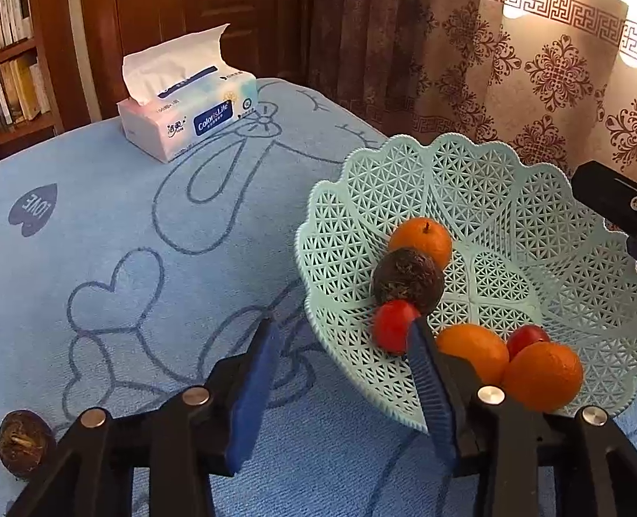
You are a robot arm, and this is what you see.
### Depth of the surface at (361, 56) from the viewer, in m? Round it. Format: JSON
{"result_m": 0.80}

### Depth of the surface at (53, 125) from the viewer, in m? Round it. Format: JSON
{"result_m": 0.83}

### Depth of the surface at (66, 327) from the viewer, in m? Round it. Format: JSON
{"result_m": 0.19}

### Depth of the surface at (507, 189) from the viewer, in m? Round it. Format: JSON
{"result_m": 0.24}

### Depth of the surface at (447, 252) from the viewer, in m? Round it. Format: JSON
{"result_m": 0.20}

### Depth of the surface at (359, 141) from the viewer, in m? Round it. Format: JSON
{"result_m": 0.33}

